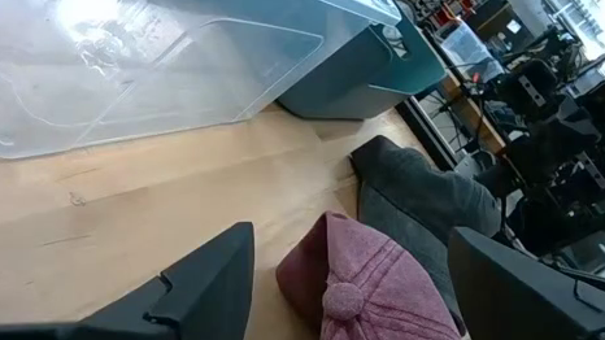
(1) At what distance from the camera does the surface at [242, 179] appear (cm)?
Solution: 33.8 cm
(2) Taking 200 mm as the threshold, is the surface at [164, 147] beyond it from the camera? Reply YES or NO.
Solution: YES
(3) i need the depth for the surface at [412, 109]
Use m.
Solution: 0.784 m
